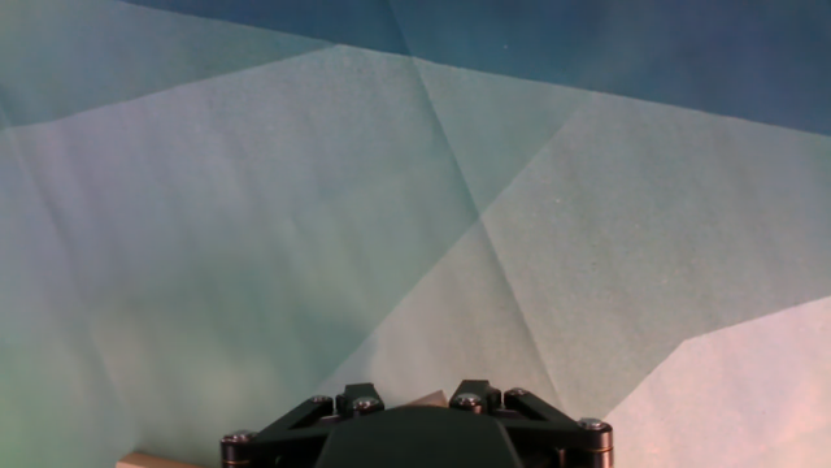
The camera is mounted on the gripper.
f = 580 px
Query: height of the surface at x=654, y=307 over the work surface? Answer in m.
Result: About 0.000 m
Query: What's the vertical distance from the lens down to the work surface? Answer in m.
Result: About 0.309 m
